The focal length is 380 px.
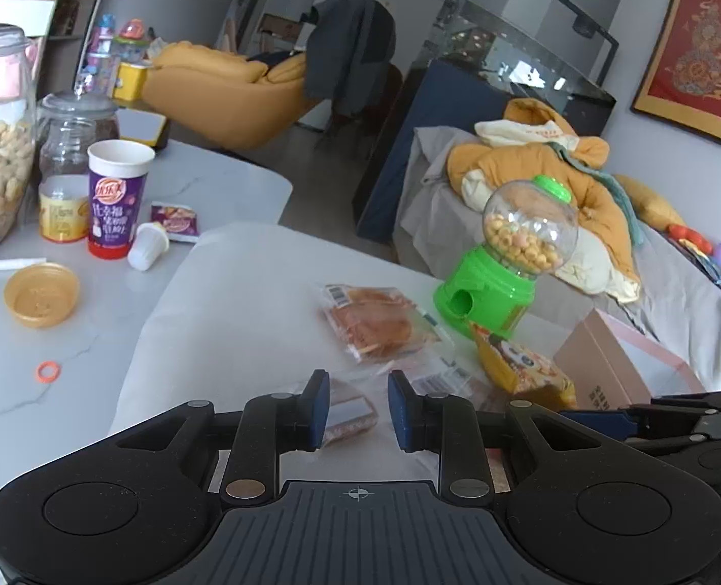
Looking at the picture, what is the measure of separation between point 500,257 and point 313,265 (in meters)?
0.152

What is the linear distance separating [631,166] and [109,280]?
1907mm

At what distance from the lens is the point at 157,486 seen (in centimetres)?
5.5

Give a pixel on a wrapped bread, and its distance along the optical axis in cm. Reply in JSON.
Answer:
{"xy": [376, 323], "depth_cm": 23.9}

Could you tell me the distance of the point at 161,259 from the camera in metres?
0.414

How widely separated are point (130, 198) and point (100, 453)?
37.8 cm

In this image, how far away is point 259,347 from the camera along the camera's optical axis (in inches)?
7.98

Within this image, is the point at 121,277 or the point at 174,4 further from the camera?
the point at 174,4

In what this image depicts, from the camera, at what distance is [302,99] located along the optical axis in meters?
1.328

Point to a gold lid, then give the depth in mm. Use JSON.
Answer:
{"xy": [41, 295], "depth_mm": 273}

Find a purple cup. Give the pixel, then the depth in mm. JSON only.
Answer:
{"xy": [117, 201], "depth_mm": 341}

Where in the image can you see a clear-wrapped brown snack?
[346,411]

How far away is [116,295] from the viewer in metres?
0.338

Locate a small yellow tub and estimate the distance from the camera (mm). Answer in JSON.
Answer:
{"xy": [64, 214], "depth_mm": 336}

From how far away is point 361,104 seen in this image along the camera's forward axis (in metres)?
1.339

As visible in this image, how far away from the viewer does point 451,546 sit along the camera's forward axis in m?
0.047

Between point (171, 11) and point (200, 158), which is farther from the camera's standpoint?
point (171, 11)

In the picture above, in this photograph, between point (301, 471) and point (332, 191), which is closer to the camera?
point (301, 471)

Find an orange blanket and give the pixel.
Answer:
(534, 166)

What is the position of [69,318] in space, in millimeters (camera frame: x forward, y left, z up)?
(284, 277, -26)

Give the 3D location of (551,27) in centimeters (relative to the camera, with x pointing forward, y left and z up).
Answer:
(202.3, -141.4, 194.8)

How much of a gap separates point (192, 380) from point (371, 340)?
109mm

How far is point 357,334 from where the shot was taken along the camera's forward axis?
0.759 feet
